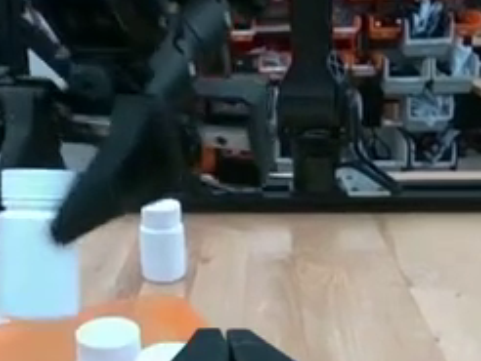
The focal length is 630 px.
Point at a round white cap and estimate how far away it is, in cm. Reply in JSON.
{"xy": [106, 336], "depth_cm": 35.0}
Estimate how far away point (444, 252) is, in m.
0.604
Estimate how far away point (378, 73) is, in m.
2.097
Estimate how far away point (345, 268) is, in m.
0.583
